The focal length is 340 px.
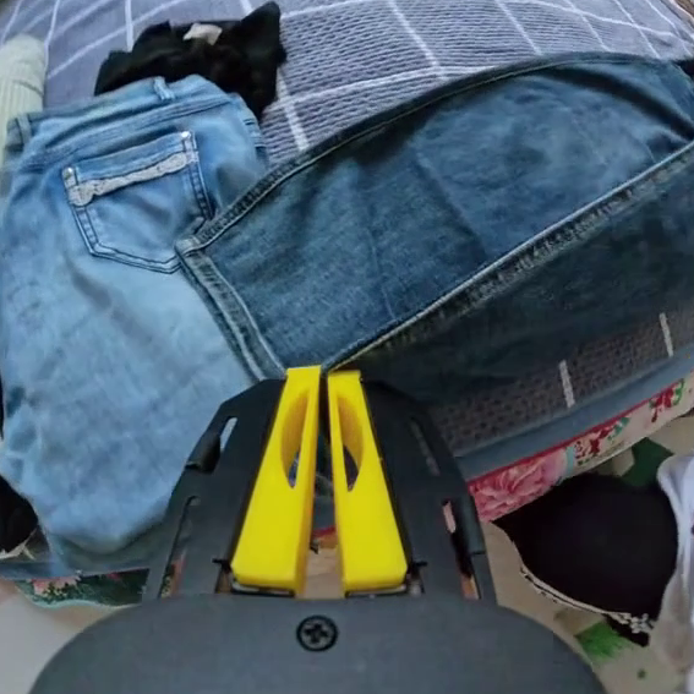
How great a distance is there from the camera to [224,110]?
0.315 m

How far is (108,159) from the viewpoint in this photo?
0.272 meters

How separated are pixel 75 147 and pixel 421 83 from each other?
15.87 inches

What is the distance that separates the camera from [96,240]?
25.6 cm

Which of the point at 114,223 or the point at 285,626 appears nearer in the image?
the point at 285,626

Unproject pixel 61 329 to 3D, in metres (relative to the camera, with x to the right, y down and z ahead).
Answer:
(-0.231, -0.017, 0.221)

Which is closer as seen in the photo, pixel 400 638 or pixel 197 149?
pixel 400 638

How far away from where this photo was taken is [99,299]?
9.49 inches

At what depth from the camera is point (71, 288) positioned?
237mm

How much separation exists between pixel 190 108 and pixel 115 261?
0.194 metres

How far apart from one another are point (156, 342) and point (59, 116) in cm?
36.1

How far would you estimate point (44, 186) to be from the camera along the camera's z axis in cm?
24.6

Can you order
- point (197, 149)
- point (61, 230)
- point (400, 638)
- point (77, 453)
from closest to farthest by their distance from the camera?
1. point (400, 638)
2. point (77, 453)
3. point (61, 230)
4. point (197, 149)

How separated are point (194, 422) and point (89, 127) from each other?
1.131ft

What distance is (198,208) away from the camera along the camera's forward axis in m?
0.297

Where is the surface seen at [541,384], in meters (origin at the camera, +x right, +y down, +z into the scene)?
(0.214, 0.039, 0.343)

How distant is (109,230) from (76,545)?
0.276 metres

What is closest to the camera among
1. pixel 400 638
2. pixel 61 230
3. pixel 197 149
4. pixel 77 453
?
pixel 400 638

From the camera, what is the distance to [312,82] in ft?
1.168

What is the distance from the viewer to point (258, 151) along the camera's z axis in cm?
33.3

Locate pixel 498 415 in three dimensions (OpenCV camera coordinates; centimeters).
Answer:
(16.2, 7.1, 34.3)

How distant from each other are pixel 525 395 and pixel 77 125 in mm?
580

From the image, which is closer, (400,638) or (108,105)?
(400,638)
